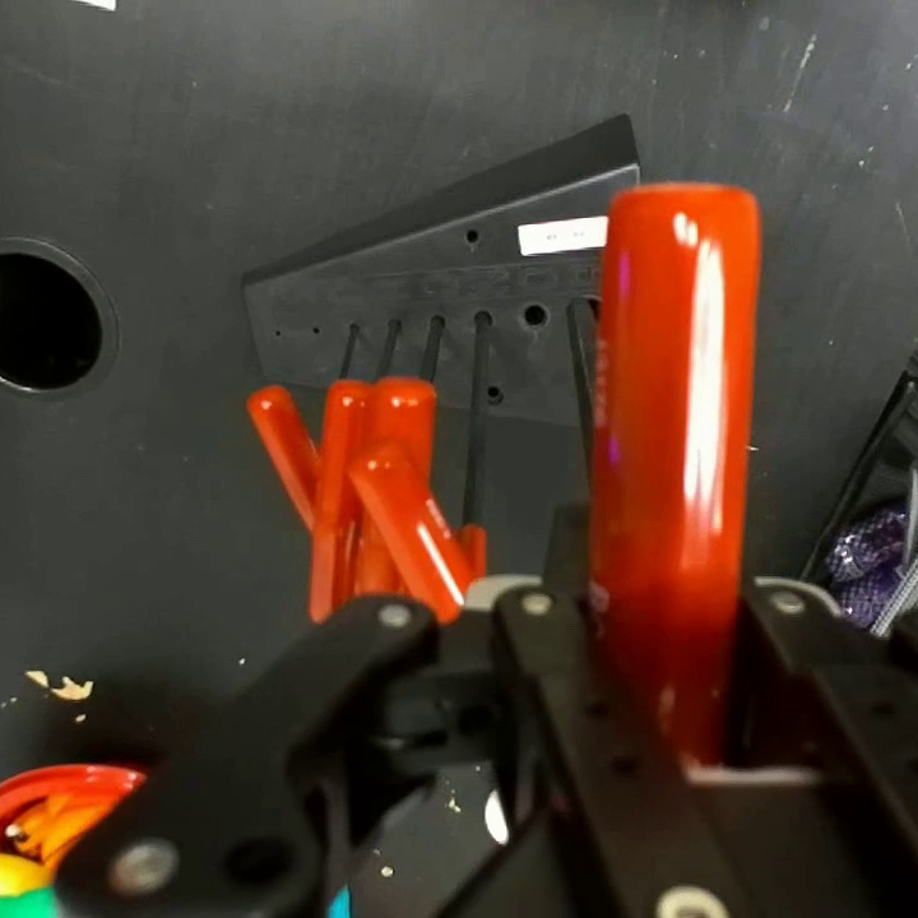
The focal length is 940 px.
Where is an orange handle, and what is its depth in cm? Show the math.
Pixel: (685, 237)
Edges: (593, 467), (744, 476)
Span in the image = √((744 - 593)² + (476 - 467)²) = 151 px
Actual span ≈ 2.0 cm
Depth = focal length × actual span / span in the image = 940 × 2.0 / 151 = 12.5 cm
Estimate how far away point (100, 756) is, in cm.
60.6
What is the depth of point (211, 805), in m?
0.09
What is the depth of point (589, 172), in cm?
41.1
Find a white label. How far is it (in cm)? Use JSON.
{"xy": [578, 233], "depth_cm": 40.1}
